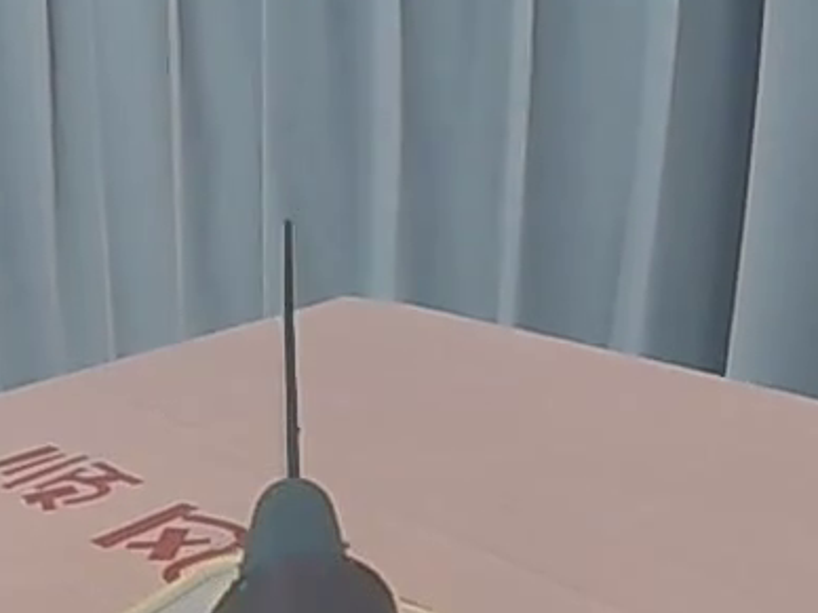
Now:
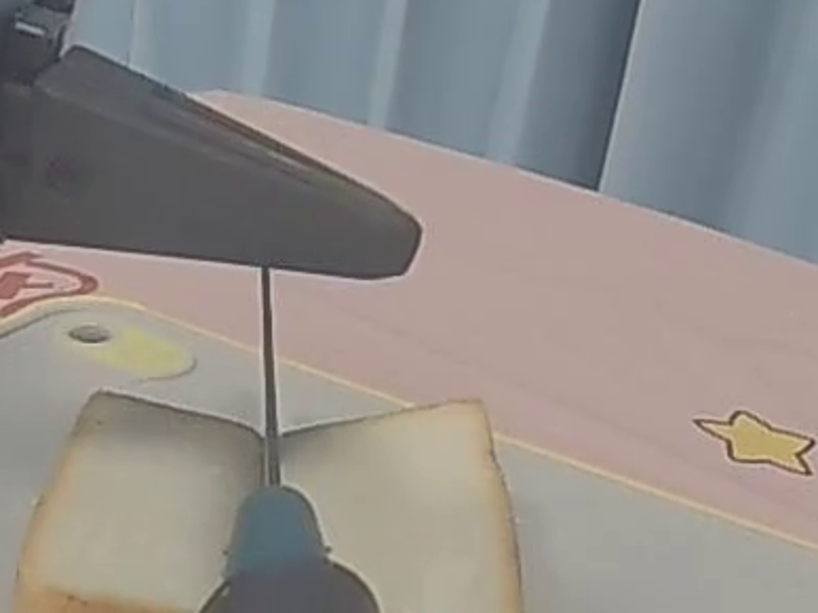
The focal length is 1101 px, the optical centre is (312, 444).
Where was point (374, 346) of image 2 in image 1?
[498, 580]
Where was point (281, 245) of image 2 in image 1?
moved
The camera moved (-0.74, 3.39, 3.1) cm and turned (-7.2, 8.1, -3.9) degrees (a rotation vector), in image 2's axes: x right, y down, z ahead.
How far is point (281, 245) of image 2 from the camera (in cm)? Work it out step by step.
Same point in image 1: it moved, so can't triangulate
Depth by eye: about 19.1 cm
